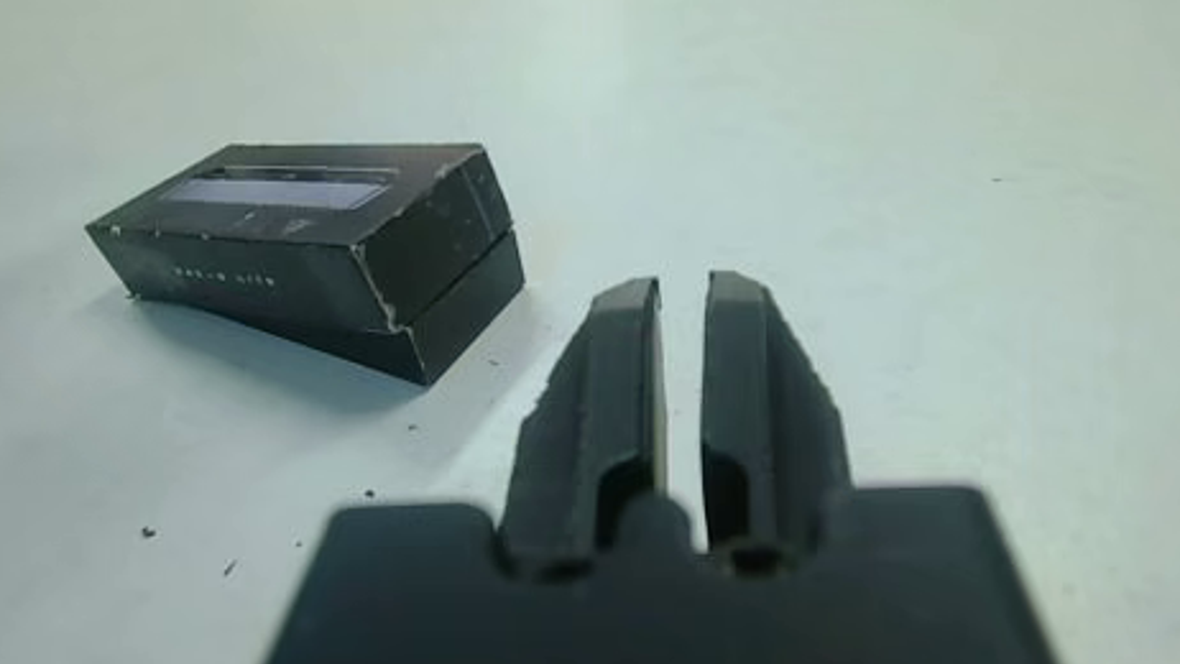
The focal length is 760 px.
1. what length is the box @ 310,259
I need it in cm. Number only.
12.1
2. How far off is the box @ 310,259 from whoever took this picture (cm)? Number only.
18.0
